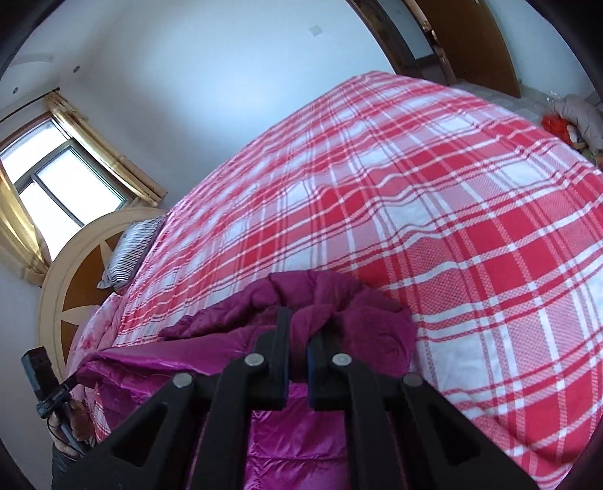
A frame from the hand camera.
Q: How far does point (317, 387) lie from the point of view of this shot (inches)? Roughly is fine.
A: I'd estimate 3 inches.
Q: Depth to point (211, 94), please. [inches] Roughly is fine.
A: Looks like 64 inches.
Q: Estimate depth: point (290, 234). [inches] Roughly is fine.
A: 15 inches.
